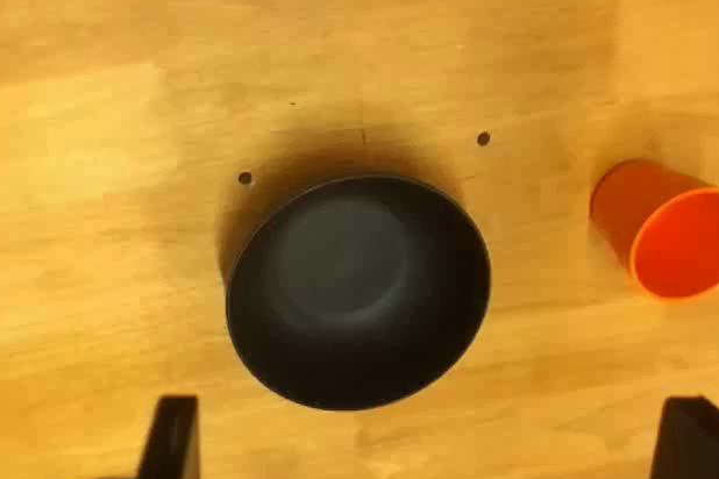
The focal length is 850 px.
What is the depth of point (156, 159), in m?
0.549
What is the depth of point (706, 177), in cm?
59.2
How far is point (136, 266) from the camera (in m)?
0.586
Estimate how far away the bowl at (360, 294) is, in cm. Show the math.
Real size ≈ 17.4 cm
Opposite edges: (226, 292), (489, 292)
Apparent size = 489 - 226 = 263 px
Depth = focal length × real size / apparent size = 850 × 17.4 / 263 = 56.2 cm
